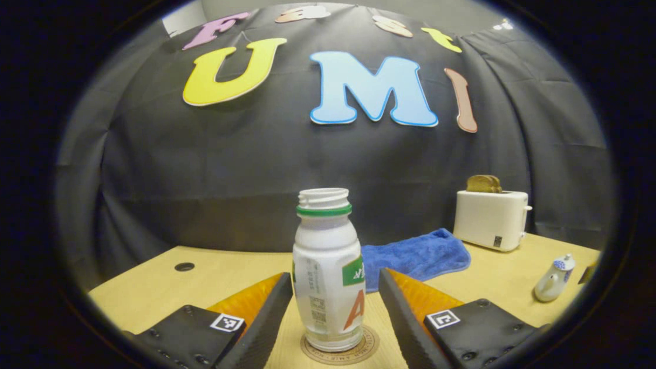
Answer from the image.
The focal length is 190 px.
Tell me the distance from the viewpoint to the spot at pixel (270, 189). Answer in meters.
0.442 m.
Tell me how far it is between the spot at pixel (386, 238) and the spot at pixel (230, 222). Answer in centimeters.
42.7 cm.
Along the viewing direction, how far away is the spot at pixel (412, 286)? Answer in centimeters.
10.0 cm.
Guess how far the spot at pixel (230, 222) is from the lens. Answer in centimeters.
43.7 cm.
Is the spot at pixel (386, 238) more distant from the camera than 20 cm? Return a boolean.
True
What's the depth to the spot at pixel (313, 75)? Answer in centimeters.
44.9 cm.
